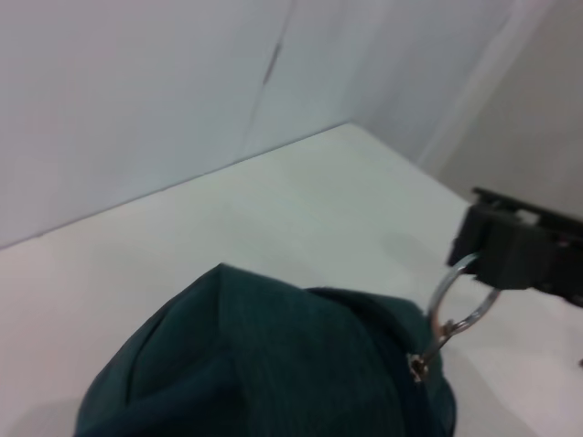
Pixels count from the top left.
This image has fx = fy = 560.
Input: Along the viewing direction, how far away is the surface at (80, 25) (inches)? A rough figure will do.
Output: 13 inches.
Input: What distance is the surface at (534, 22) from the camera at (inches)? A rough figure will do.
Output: 44 inches.
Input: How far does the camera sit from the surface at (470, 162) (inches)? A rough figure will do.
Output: 53 inches.
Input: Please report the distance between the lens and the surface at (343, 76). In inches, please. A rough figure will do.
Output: 26 inches.
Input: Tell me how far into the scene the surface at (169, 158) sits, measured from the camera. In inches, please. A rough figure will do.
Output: 20 inches.
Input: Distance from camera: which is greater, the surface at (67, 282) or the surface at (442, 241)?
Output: The surface at (442, 241).
